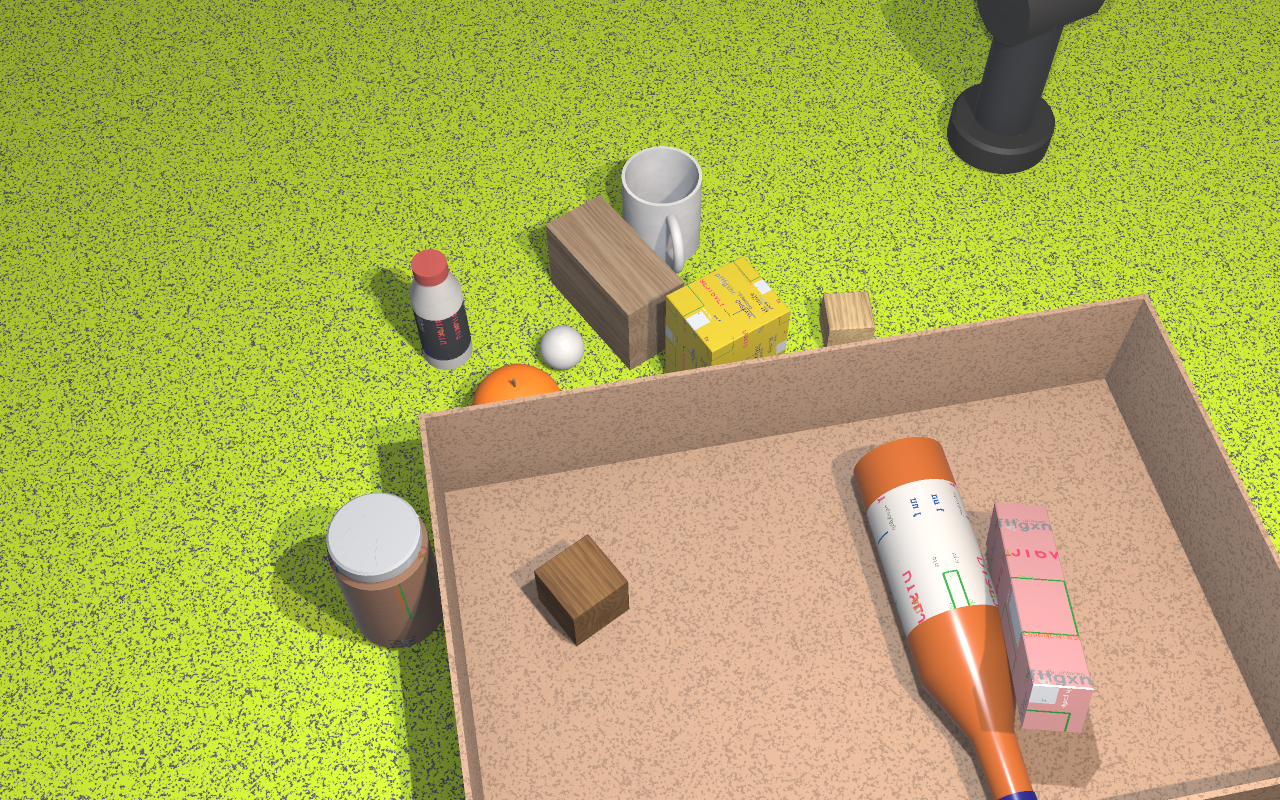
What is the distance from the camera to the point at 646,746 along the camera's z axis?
3.387 ft

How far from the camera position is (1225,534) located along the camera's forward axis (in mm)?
1047

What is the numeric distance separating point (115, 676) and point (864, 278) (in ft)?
2.42

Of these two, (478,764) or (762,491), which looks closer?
(478,764)

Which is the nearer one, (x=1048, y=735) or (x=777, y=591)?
(x=1048, y=735)

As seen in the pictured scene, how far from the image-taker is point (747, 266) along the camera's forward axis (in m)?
1.14

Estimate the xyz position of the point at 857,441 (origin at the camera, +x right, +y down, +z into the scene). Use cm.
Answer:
(18.9, 3.6, 117.9)

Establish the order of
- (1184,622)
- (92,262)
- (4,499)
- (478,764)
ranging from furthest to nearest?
(92,262) > (4,499) > (1184,622) > (478,764)

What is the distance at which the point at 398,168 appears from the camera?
1.36 m

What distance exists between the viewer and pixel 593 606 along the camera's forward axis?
3.417 ft

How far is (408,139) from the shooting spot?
1.39 m

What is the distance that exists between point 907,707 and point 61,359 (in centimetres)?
80.7

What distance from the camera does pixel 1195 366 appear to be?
1222 mm

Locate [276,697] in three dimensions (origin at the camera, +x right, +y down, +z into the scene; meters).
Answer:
(-0.283, 0.232, 1.060)

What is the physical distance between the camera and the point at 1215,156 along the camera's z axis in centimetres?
136.1

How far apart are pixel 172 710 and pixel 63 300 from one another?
17.32 inches

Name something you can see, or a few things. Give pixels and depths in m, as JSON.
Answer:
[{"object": "jar", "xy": [385, 569], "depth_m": 0.974}, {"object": "box", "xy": [724, 319], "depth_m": 1.107}]

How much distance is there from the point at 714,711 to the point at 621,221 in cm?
43.9
